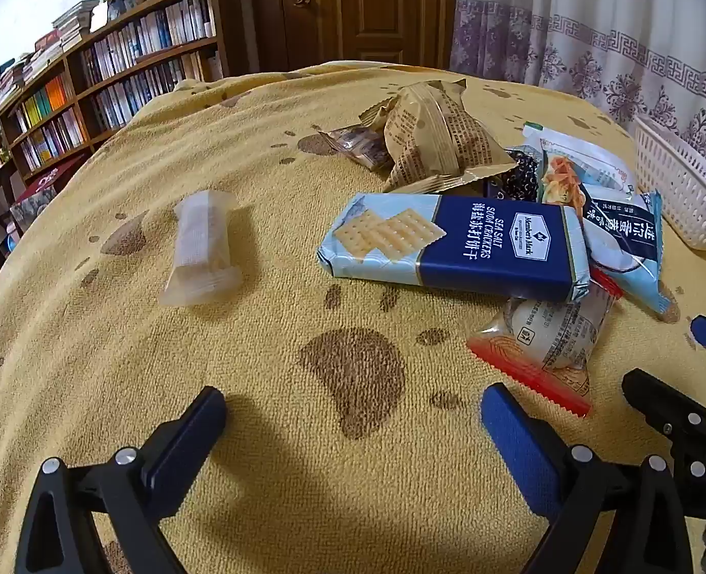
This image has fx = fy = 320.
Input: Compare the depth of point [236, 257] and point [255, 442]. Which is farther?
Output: point [236, 257]
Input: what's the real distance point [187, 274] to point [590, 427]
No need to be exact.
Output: about 8 inches
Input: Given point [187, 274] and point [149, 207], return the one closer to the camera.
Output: point [187, 274]
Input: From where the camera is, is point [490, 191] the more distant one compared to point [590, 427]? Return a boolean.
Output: true
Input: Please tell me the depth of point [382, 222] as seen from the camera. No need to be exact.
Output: about 6 inches
